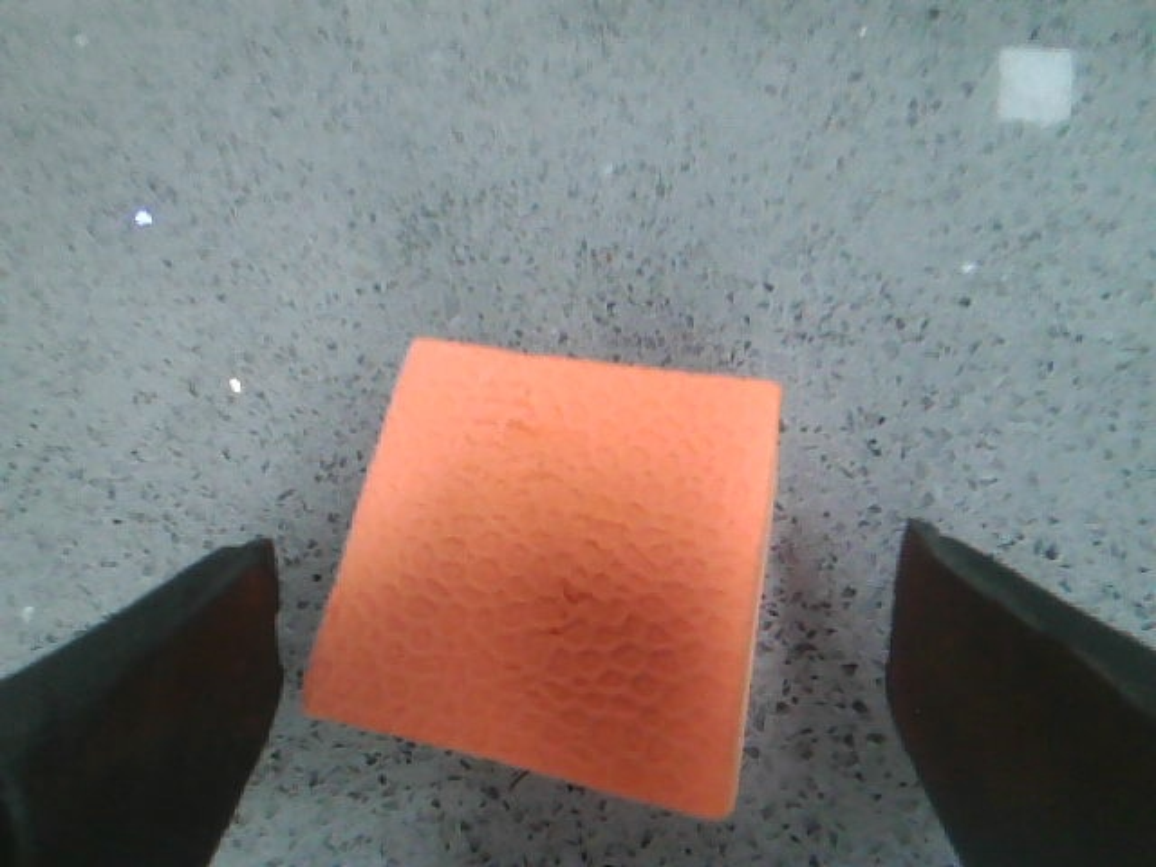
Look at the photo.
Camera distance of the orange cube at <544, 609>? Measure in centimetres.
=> 12.4 cm
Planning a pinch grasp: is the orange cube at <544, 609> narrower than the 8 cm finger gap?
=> yes
